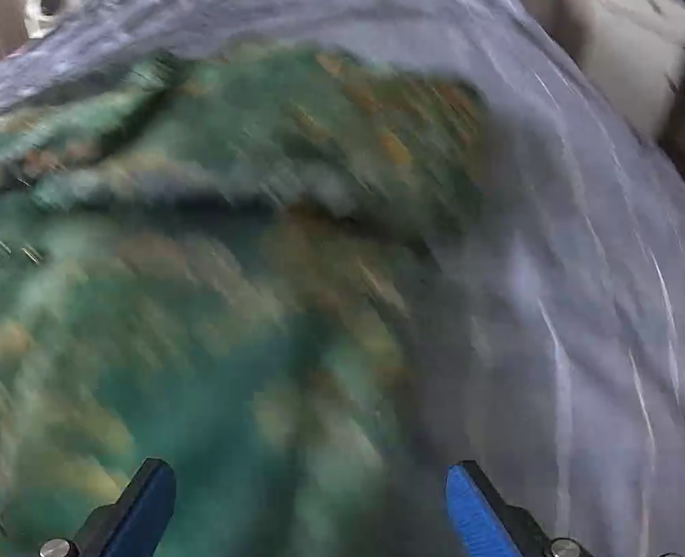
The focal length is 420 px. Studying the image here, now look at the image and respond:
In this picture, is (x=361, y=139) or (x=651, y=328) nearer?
(x=651, y=328)

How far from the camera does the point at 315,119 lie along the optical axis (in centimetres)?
30.2

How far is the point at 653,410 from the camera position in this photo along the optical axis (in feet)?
0.593

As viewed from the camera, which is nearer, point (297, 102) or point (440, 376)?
point (440, 376)

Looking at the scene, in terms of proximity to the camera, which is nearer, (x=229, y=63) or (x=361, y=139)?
(x=361, y=139)

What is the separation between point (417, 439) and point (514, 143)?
286mm

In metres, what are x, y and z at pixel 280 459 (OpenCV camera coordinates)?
(-0.023, 0.067, 0.145)

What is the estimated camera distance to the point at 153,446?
0.474 ft

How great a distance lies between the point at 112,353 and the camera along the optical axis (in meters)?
0.172

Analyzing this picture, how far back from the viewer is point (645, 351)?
8.22 inches

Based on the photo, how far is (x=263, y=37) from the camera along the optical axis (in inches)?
23.10

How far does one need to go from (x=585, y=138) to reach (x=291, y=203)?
0.305 meters

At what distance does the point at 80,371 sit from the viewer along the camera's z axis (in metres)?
0.164

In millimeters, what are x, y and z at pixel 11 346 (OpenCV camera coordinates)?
(-173, 28, 167)

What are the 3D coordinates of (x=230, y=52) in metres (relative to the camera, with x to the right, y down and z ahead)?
(-0.132, -0.291, 0.462)

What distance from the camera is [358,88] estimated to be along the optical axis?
13.21 inches

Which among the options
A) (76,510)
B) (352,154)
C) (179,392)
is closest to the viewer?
(76,510)

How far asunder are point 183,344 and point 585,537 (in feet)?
0.695

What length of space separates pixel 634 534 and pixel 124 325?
0.270 m

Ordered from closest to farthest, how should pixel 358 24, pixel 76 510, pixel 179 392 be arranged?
pixel 76 510 → pixel 179 392 → pixel 358 24

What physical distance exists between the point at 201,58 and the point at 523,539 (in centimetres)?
63.9

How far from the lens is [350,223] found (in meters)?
0.256

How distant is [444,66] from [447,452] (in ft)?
1.572
